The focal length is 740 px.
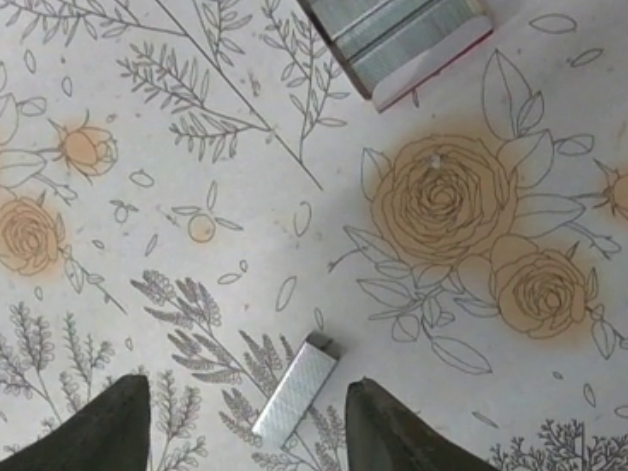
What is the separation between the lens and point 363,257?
0.24 meters

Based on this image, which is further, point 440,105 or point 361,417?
point 440,105

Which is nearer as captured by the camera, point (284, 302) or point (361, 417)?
point (361, 417)

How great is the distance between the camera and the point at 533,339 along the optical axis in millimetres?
231

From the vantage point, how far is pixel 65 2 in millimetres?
241

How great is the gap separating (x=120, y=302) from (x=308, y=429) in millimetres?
78

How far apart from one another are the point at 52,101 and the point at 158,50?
0.04 meters

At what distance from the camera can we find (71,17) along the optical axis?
241 mm

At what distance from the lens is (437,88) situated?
22.8 cm

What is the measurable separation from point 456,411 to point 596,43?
0.381 ft

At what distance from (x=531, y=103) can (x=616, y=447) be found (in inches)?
4.25

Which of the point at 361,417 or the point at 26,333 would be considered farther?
the point at 26,333

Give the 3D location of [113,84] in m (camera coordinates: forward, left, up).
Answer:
(0.242, 0.066, 0.049)

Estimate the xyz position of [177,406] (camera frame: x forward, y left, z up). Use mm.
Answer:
(251, 48, -60)

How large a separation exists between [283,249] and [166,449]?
84 millimetres

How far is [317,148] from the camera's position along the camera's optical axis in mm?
234

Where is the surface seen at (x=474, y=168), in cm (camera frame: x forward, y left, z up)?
(22.8, -4.7, 1.9)

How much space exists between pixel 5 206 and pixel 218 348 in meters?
0.09

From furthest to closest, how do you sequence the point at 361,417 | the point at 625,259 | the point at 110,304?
the point at 110,304, the point at 625,259, the point at 361,417

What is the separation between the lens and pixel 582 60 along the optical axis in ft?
0.72

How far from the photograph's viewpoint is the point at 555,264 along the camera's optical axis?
0.748ft

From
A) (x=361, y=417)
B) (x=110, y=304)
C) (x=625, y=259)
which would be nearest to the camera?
(x=361, y=417)

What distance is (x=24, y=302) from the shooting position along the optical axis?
0.26m
